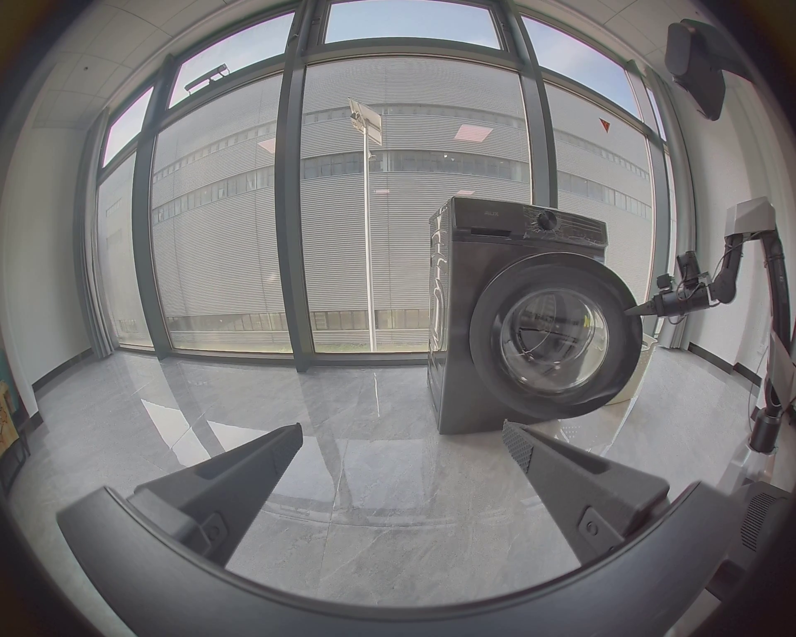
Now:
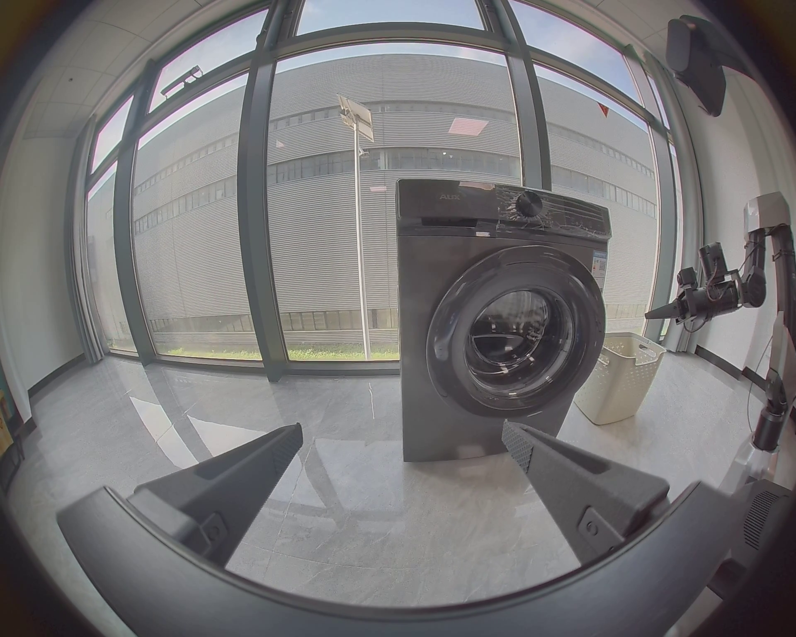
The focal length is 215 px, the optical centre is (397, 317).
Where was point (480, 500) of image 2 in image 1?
[506, 463]
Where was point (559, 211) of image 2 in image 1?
[569, 225]
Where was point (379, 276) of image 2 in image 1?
[405, 274]
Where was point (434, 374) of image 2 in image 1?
[474, 350]
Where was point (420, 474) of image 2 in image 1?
[453, 444]
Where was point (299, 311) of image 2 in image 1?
[328, 305]
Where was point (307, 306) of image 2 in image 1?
[336, 300]
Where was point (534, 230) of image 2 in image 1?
[550, 240]
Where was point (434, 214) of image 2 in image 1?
[480, 226]
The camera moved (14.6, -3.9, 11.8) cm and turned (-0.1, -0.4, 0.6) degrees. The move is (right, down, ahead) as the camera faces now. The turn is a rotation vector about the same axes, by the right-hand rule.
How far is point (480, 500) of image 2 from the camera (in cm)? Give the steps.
Same point in image 1: (506, 463)
Lens distortion: too large to triangulate
Estimated depth ≈ 49.7 cm
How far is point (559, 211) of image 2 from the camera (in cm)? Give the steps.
Same point in image 1: (569, 225)
Lens distortion: too large to triangulate
Estimated depth ≈ 40.1 cm
